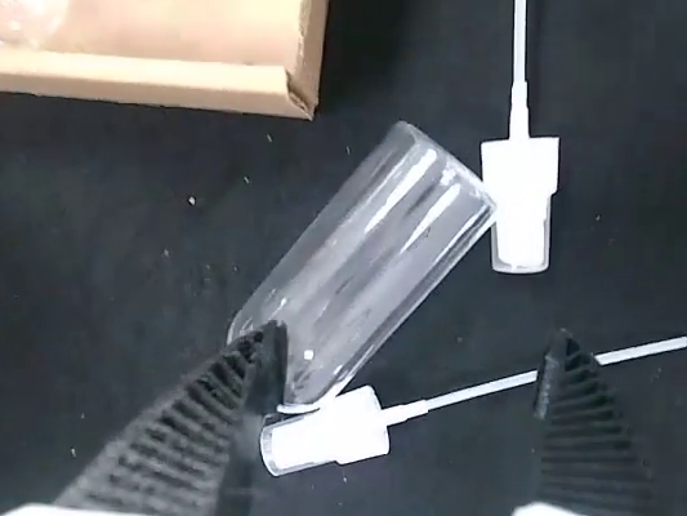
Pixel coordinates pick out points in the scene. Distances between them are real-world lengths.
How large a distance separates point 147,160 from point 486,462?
0.535 ft

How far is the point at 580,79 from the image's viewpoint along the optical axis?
19.0 centimetres

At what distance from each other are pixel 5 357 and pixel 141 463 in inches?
6.85

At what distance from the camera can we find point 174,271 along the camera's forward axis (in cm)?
21.7

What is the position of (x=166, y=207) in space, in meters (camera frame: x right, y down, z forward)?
(-0.065, -0.019, 0.214)

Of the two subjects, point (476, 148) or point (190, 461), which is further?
point (476, 148)

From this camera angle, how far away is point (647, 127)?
0.189 m

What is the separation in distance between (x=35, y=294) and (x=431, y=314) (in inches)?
5.94

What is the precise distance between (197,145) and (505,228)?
4.36 inches

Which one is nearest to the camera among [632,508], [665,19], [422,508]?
[632,508]

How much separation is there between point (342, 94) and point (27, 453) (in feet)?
0.614

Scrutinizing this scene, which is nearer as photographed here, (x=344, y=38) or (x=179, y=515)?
(x=179, y=515)

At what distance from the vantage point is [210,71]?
152 millimetres

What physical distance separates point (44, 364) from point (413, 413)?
14.4 centimetres

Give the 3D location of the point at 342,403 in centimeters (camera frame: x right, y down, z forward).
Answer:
(0.0, 5.1, 20.6)

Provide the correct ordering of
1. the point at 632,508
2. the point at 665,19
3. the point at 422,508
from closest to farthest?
the point at 632,508 → the point at 665,19 → the point at 422,508

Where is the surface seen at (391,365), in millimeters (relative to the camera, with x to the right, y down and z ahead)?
(17, 39, 210)

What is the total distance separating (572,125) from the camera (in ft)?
0.629

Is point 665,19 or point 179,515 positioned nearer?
point 179,515

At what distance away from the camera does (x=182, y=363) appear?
0.221 meters

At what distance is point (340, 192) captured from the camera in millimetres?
203

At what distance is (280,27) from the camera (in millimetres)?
200

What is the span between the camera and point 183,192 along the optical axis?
0.213 metres
